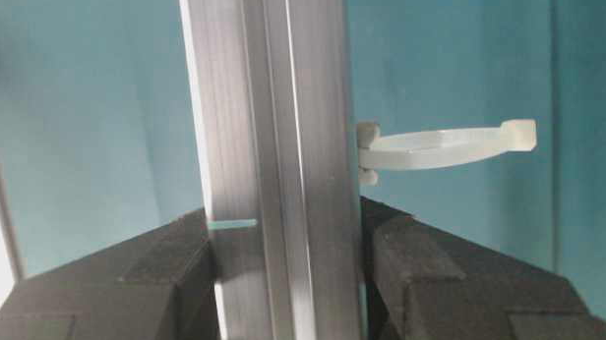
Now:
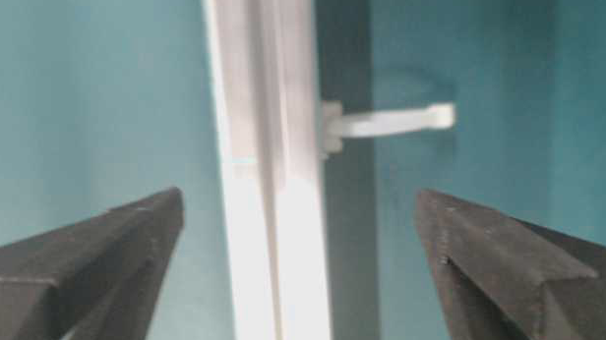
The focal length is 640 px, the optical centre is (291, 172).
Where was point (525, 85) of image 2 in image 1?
[453, 43]
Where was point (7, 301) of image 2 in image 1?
on the gripper
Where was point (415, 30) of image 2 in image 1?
[398, 18]
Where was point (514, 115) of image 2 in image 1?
[448, 58]
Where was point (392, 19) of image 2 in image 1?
[386, 13]
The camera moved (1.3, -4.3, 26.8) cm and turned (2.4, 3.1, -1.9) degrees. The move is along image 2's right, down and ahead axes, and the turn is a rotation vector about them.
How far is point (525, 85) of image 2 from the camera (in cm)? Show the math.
Match in image 1: (453, 43)
Lens distortion: small
Without the rotation = (453, 43) rotated by (-2.4, -3.1, 1.9) degrees = (419, 77)
Disparity in x = 419 - 525 = -106 px
Pixels from centre = 419 - 291 = 128 px
Depth = (focal length * move right - pixels from centre * move ahead) / disparity = (640 * 1.3 - 128 * 26.8) / (-106) = (832 - 3430.4) / (-106) = -2598.4 / (-106) = 24.5 cm
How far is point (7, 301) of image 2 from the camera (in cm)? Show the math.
Match in image 1: it moves with the camera, so can't triangulate
Depth ~ 8.2 cm
